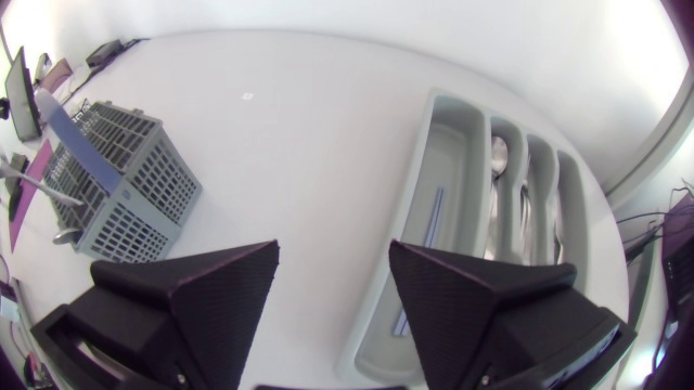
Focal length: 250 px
larger camera distance the basket at (125, 179) or the surface at (323, 377):
the surface at (323, 377)
closer one (the surface at (163, 198), the surface at (398, 141)):
the surface at (163, 198)
the surface at (409, 259) distance from viewpoint:
9.1 cm
d(the basket at (125, 179), the surface at (409, 259)):
21.6 cm
the surface at (453, 108) depth:
30.9 cm
camera-to-surface at (540, 152) distance:
27.7 cm
lens-to-surface at (251, 191) distance:
28.2 cm
spatial distance the surface at (398, 141) to the surface at (540, 152):
22.9 cm
